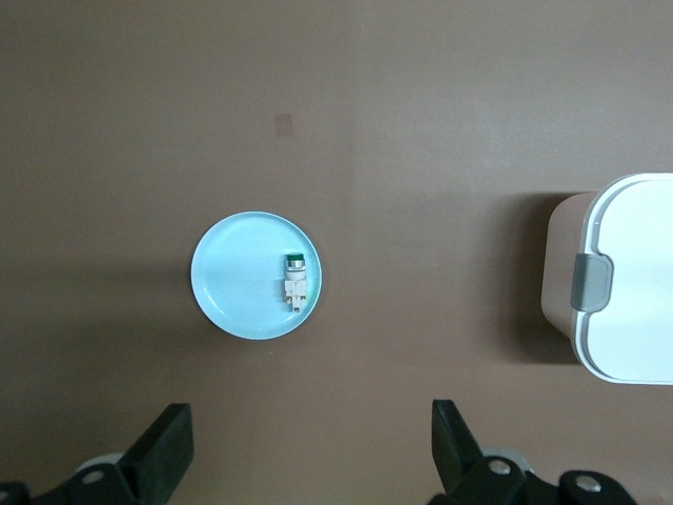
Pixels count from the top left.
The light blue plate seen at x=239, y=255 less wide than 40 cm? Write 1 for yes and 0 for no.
1
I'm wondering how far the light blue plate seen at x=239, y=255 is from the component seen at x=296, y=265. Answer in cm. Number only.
8.8
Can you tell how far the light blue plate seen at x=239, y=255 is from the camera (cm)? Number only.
58.6
